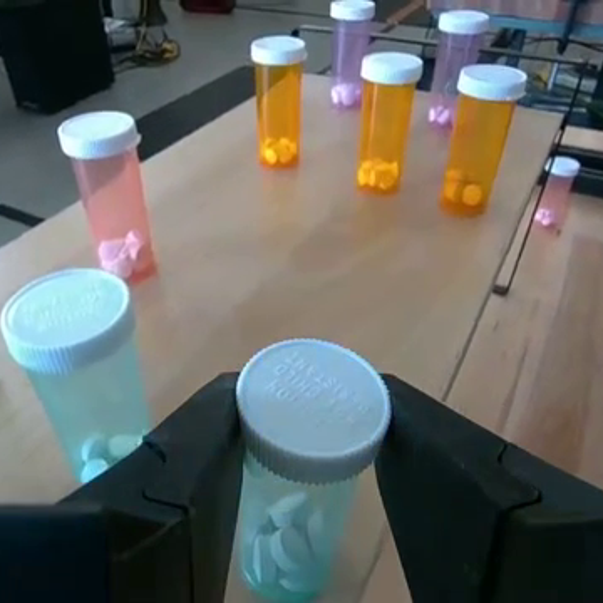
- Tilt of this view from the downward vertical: 50°
